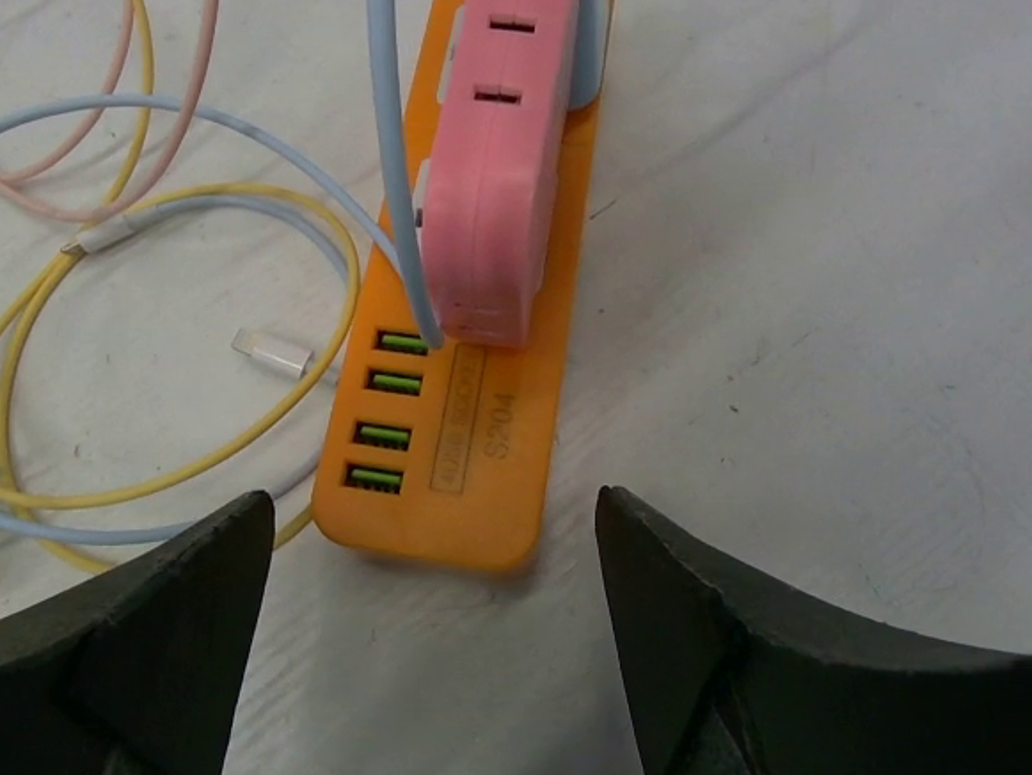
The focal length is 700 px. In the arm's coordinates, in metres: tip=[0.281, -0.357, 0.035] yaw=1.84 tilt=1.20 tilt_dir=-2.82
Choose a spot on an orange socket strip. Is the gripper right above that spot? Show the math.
Orange socket strip: at (501, 475)
Spot straight below the gripper: (436, 505)
Error right in the picture ≈ 0.015 m
Error up in the picture ≈ 0.005 m
Picture right, in the arm's axes = (cos(yaw), sin(yaw)) = (cos(1.84), sin(1.84)) = (-0.266, 0.964)
Picture up, in the arm's axes = (-sin(yaw), cos(yaw)) = (-0.964, -0.266)
Move = error right × picture right + error up × picture up = 0.015 × (-0.266, 0.964) + 0.005 × (-0.964, -0.266) = (-0.009, 0.013) m
Goal = tip + move = (0.281, -0.357) + (-0.009, 0.013) = (0.272, -0.344) m
Distance to move = √((-0.009)² + 0.013²) = 0.016 m
Lined up (within 0.02 m)? 0.016 < 0.02, so yes
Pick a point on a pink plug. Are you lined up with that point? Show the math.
Pink plug: at (501, 153)
Spot straight below the gripper: (436, 505)
Error right in the picture ≈ 0.019 m
Error up in the picture ≈ 0.042 m
Picture right, in the arm's axes = (cos(yaw), sin(yaw)) = (cos(1.84), sin(1.84)) = (-0.266, 0.964)
Picture up, in the arm's axes = (-sin(yaw), cos(yaw)) = (-0.964, -0.266)
Move = error right × picture right + error up × picture up = 0.019 × (-0.266, 0.964) + 0.042 × (-0.964, -0.266) = (-0.046, 0.007) m
Goal = tip + move = (0.281, -0.357) + (-0.046, 0.007) = (0.235, -0.350) m
Distance to move = √((-0.046)² + 0.007²) = 0.047 m
Lined up (within 0.02 m)? 0.047 ≥ 0.02, so no
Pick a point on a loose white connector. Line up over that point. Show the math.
Loose white connector: at (272, 351)
Spot straight below the gripper: (436, 505)
Error right in the picture ≈ -0.049 m
Error up in the picture ≈ 0.047 m
Picture right, in the arm's axes = (cos(yaw), sin(yaw)) = (cos(1.84), sin(1.84)) = (-0.266, 0.964)
Picture up, in the arm's axes = (-sin(yaw), cos(yaw)) = (-0.964, -0.266)
Move = error right × picture right + error up × picture up = -0.049 × (-0.266, 0.964) + 0.047 × (-0.964, -0.266) = (-0.032, -0.060) m
Goal = tip + move = (0.281, -0.357) + (-0.032, -0.060) = (0.249, -0.417) m
Distance to move = √((-0.032)² + (-0.060)²) = 0.068 m
Lined up before the move (within 0.02 m)? 0.068 ≥ 0.02, so no
